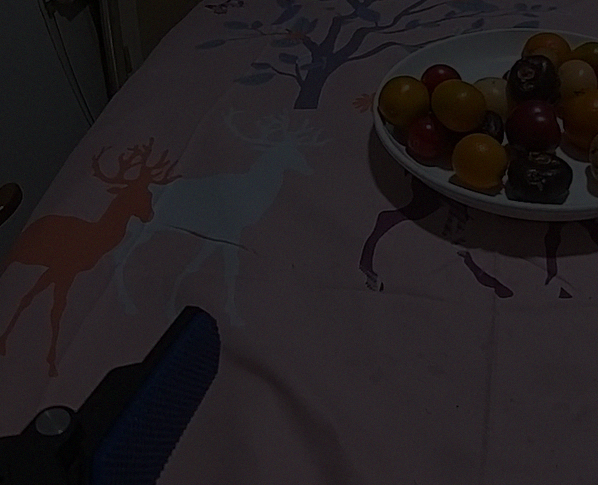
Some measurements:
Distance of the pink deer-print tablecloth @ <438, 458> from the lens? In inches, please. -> Depth: 9 inches.
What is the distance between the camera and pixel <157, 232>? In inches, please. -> 15 inches.
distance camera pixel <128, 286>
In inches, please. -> Estimated at 14 inches.
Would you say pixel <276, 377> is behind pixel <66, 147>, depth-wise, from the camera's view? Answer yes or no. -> No.
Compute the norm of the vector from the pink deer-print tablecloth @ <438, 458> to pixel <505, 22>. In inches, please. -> Somewhere around 20 inches.
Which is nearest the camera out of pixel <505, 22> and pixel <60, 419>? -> Closer: pixel <60, 419>
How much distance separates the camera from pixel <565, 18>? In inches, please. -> The depth is 20 inches.
